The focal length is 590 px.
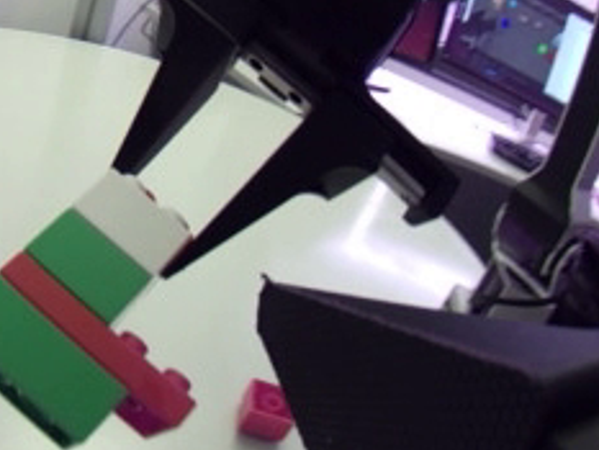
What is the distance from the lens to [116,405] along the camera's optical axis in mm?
137

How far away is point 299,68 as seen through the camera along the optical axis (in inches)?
8.29

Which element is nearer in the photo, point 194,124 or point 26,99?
point 26,99

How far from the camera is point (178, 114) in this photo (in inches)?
7.56

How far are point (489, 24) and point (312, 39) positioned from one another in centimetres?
170.6

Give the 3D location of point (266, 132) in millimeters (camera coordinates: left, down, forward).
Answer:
(51, -142, 902)

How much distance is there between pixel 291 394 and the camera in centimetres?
10.6

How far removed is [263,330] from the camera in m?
0.117

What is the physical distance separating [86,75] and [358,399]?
838mm

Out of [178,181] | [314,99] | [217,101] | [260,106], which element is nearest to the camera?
[314,99]

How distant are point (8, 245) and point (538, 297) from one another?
452 mm

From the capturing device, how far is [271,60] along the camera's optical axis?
21.4 centimetres

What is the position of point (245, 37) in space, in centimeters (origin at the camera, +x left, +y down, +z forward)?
(1.7, -6.6, 20.1)

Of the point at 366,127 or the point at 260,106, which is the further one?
the point at 260,106

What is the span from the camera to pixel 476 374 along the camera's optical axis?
6.3 centimetres

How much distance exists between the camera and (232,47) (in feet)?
0.630

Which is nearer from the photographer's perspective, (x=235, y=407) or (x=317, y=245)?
(x=235, y=407)

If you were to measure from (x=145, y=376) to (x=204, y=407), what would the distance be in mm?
236

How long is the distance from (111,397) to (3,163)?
45.0cm

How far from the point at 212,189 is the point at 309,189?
461 millimetres

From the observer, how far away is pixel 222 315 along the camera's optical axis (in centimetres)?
45.7

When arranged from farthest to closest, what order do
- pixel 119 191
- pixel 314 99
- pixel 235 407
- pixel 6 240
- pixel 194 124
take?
1. pixel 194 124
2. pixel 6 240
3. pixel 235 407
4. pixel 314 99
5. pixel 119 191

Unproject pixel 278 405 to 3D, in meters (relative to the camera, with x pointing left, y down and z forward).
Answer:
(0.007, 0.114, 0.366)
